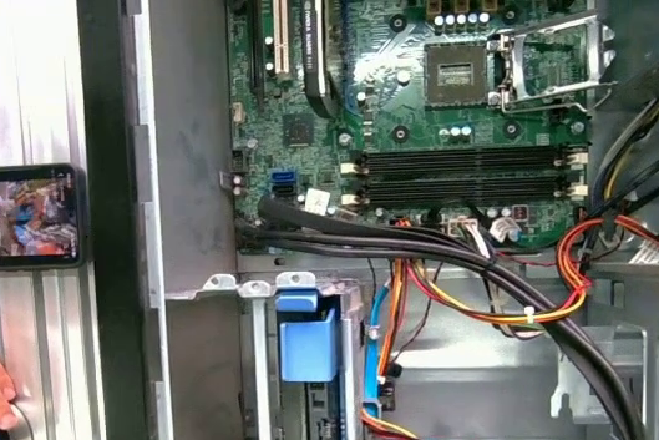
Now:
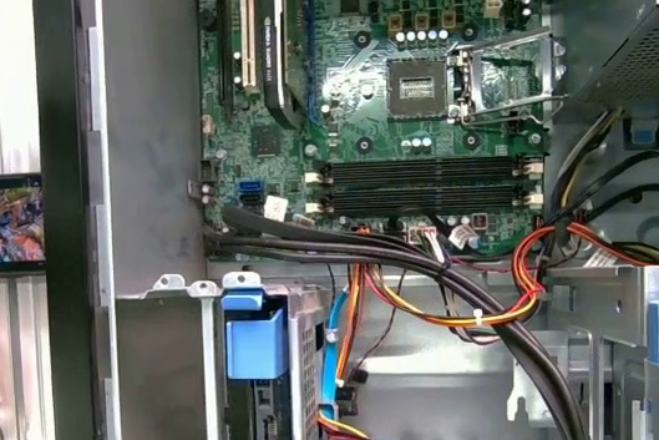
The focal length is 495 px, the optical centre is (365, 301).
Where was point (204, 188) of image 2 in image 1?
[236, 179]
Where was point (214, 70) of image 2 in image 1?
[245, 56]
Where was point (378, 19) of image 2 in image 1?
[415, 1]
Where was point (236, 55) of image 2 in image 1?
[267, 40]
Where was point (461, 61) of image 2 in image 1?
[502, 46]
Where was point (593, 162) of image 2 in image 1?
[638, 151]
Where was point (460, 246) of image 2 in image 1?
[500, 238]
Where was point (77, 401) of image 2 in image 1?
[129, 406]
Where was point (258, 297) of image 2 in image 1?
[313, 298]
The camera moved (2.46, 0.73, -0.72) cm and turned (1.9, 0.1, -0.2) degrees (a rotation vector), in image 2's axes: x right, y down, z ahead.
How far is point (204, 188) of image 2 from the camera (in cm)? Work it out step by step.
Same point in image 1: (236, 179)
Lens distortion: small
Corrected for the turn = (236, 179) rotated by (-1.9, -0.1, 0.2) degrees = (236, 196)
Shift in x = 236 − 204 = 32 px
Pixels from centre = 236 − 365 = -129 px
Depth = (focal length × move right − pixels from centre × move ahead) ÷ shift = (495 × 2.46 − (-129) × (-0.72)) ÷ 32 = (1217.7 − 92.88) ÷ 32 = 1124.82 ÷ 32 = 35.2 cm
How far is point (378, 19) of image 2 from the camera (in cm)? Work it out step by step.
Same point in image 1: (415, 1)
Lens distortion: small
Corrected for the turn = (415, 1) rotated by (-1.9, -0.1, 0.2) degrees = (414, 23)
Shift in x = 414 − 378 = 36 px
Pixels from centre = 414 − 365 = 49 px
Depth = (focal length × move right − pixels from centre × move ahead) ÷ shift = (495 × 2.46 − 49 × (-0.72)) ÷ 36 = (1217.7 − (-35.28)) ÷ 36 = 1252.98 ÷ 36 = 34.8 cm
